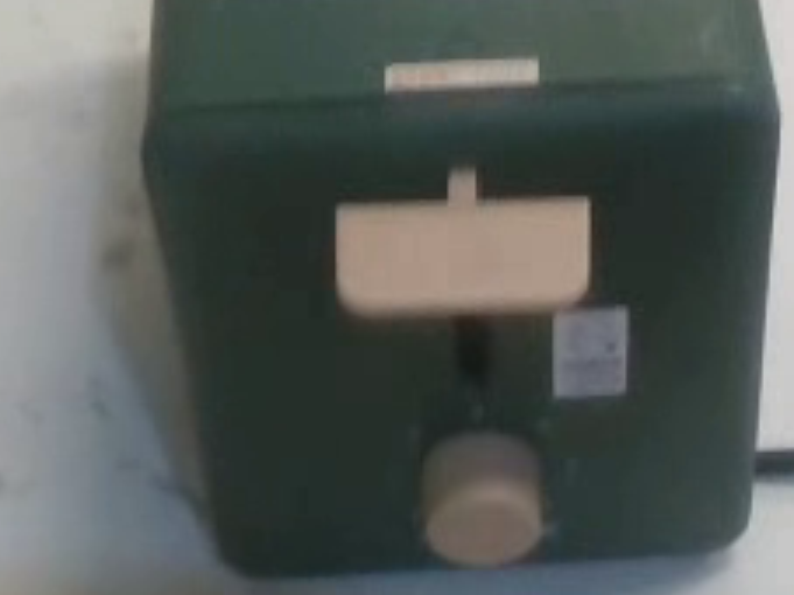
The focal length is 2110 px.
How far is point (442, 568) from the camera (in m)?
0.53
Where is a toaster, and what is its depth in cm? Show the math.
Location: (456, 166)
Edges: (145, 126), (778, 126)
Apparent size = 778 - 145 = 633 px
Physical size ≈ 12.4 cm
Depth = focal length × physical size / apparent size = 2110 × 12.4 / 633 = 41.3 cm
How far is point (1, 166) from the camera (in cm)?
63.3
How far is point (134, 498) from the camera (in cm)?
55.3
